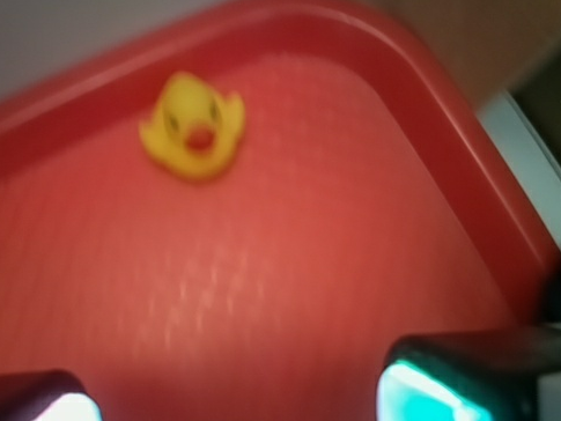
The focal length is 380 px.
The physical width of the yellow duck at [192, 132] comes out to 3.0 cm.
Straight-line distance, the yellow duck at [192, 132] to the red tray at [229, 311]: 5.9 cm.
